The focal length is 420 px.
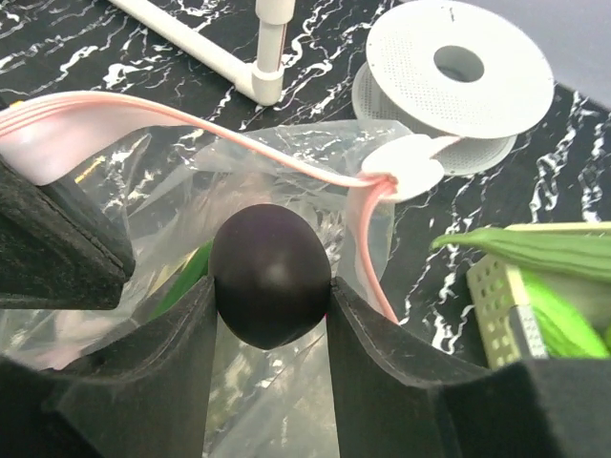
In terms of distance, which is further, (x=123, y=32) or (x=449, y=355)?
(x=123, y=32)

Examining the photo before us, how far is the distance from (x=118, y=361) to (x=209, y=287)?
58 millimetres

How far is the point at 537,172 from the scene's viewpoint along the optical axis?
480 millimetres

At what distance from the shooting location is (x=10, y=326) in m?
0.328

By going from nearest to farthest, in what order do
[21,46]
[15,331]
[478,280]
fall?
1. [15,331]
2. [478,280]
3. [21,46]

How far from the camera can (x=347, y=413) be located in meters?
0.109

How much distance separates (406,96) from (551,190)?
20.1 cm

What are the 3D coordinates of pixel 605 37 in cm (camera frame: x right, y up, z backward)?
(34.5, 22.1, -50.0)

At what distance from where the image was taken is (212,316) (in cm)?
13.1

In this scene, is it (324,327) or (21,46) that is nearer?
(324,327)

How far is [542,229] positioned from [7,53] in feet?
1.913

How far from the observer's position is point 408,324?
1.243ft

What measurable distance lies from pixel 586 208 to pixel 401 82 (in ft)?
0.811

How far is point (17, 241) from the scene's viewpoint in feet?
0.259

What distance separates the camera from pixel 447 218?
0.435 m

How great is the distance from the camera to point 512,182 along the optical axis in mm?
467

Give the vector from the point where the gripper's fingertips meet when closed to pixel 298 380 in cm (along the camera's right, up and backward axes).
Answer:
(0.6, -10.6, -19.5)

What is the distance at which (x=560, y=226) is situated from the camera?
13.53 inches

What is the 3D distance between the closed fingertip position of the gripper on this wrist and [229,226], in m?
0.027

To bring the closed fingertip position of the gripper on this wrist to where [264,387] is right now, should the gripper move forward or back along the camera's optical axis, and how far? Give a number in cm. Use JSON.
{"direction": "forward", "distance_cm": 18.9}

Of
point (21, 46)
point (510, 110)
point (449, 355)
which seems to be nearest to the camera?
point (449, 355)

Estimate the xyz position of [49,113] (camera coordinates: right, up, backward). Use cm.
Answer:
(-4.8, 2.2, -7.4)

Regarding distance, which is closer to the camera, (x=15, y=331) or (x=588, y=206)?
(x=15, y=331)

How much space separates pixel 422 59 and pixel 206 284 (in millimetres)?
394

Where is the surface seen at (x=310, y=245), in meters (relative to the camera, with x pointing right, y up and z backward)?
(0.001, -0.005, -0.133)

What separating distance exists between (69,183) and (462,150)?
0.455 m

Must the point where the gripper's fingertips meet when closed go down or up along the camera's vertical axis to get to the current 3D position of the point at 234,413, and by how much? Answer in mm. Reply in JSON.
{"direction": "down", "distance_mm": 127}
